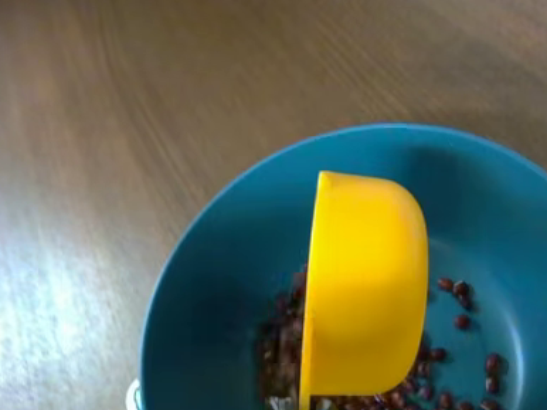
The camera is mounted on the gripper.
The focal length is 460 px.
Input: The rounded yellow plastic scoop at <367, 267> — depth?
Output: Approximately 10.4 cm.
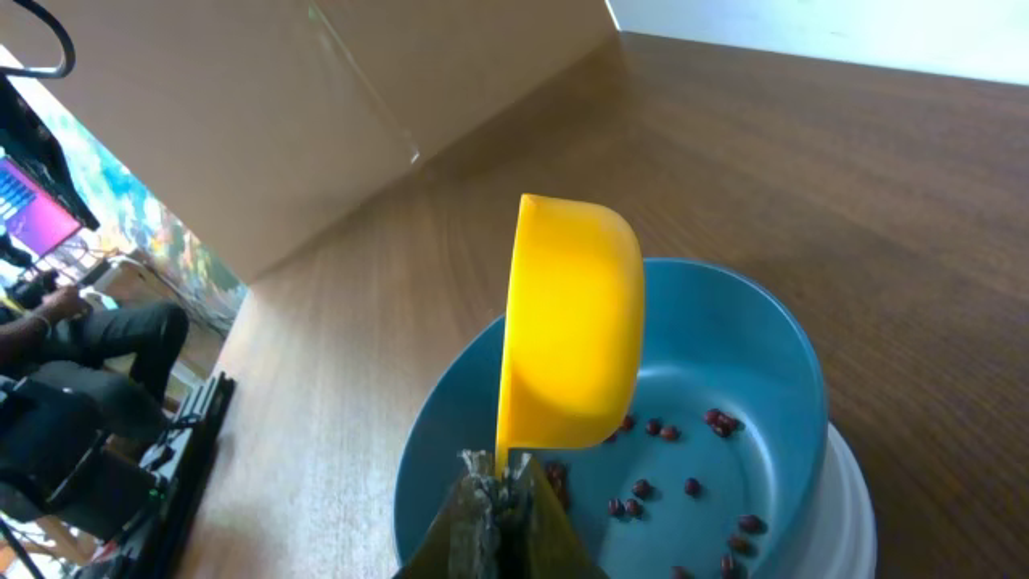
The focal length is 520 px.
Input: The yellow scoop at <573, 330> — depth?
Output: Approximately 10.2 cm.
